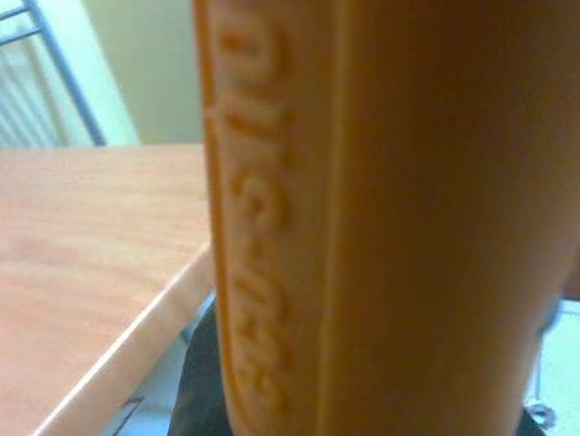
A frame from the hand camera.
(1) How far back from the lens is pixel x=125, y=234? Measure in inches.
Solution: 10.9 inches
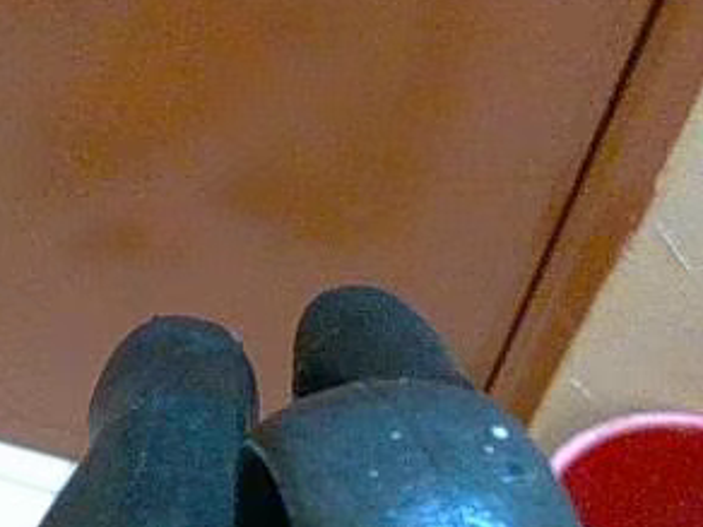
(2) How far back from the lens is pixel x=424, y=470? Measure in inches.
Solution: 2.3 inches
